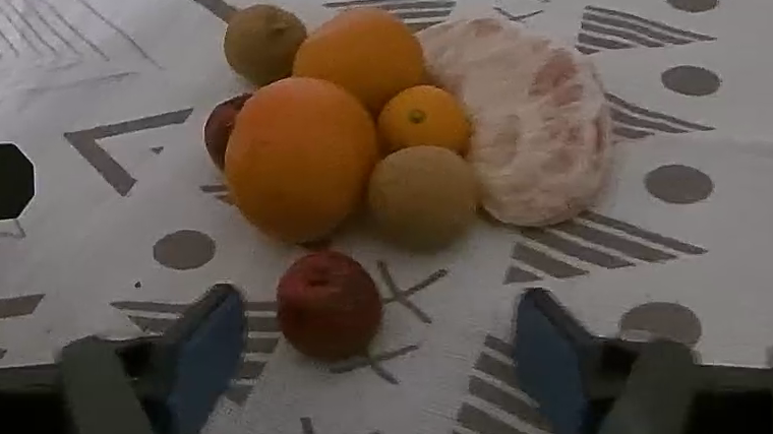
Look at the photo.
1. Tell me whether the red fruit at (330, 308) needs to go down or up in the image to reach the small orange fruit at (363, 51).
up
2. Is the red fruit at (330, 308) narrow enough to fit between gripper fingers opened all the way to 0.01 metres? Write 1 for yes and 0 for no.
0
